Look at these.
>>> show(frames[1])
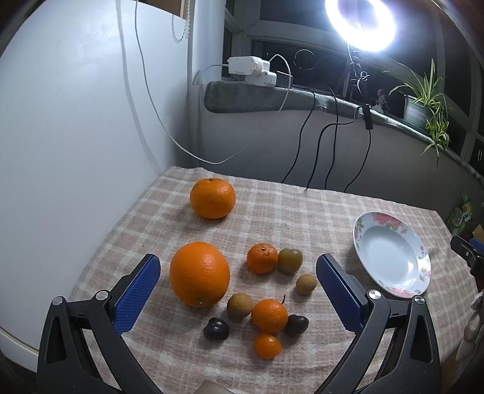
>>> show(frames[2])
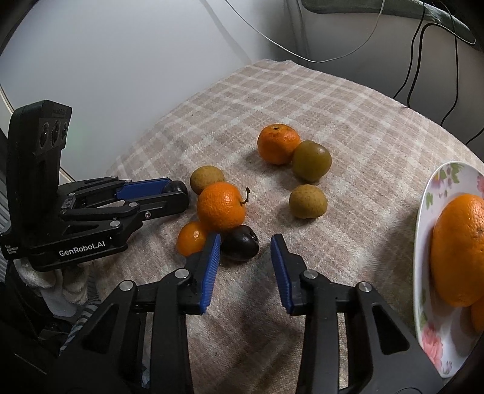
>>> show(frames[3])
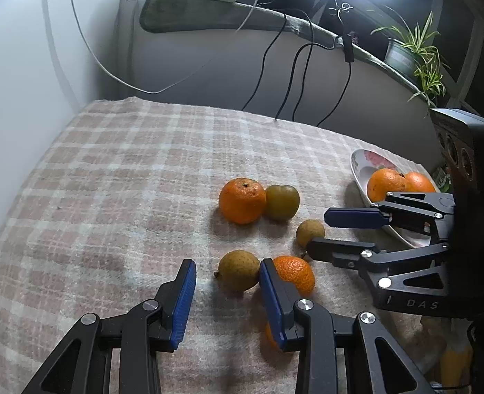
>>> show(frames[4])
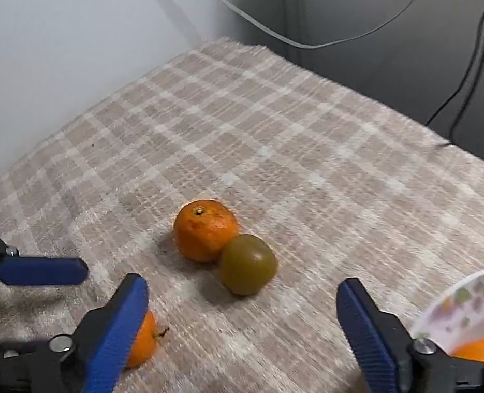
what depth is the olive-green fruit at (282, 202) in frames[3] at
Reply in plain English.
I'd say 177mm.
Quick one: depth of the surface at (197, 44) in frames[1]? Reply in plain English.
The depth is 376mm.
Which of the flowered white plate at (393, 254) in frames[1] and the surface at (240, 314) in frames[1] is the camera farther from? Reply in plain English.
It would be the flowered white plate at (393, 254) in frames[1].
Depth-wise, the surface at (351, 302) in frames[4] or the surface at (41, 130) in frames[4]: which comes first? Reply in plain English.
The nearer one is the surface at (351, 302) in frames[4].
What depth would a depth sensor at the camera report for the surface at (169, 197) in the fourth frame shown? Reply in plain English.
That's 234mm.
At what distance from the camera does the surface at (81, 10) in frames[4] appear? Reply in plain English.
Roughly 269mm from the viewpoint.
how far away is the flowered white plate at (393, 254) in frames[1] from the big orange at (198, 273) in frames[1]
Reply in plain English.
It comes to 311mm.
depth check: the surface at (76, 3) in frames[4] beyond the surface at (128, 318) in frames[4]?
Yep.
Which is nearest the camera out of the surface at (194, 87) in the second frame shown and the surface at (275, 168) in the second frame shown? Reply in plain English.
The surface at (275, 168) in the second frame shown, I think.
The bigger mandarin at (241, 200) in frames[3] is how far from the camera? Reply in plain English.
About 162mm from the camera.
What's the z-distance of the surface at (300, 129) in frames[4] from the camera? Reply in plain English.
It's about 265mm away.
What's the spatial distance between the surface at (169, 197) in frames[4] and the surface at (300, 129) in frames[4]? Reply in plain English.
Somewhere around 124mm.
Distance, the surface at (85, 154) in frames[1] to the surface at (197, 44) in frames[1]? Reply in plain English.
About 435mm apart.
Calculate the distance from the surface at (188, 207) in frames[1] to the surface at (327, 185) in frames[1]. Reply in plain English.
Around 411mm, point to point.
